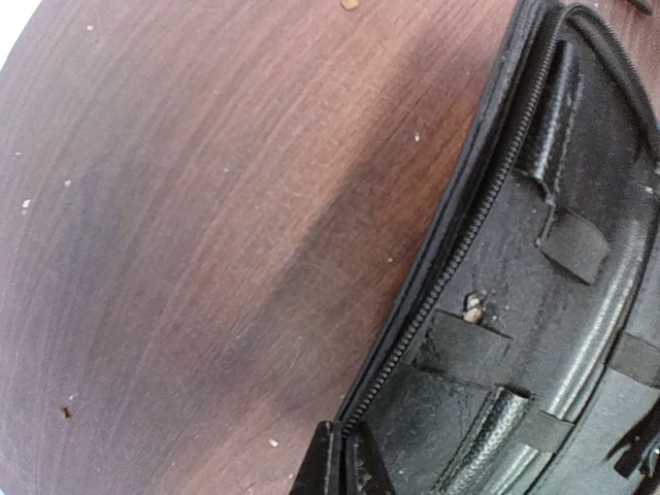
Give me the depth of the spot at pixel (589,461). Use inches. Format: JSON
=> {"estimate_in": 5.2}
I'd like to know which is nearer the camera: the spot at pixel (351,189) or the spot at pixel (74,123). Format: JSON
=> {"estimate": "spot at pixel (351,189)"}
From the spot at pixel (402,190), how far is the spot at pixel (103,156)? Use inches. Format: JSON
=> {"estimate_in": 6.8}
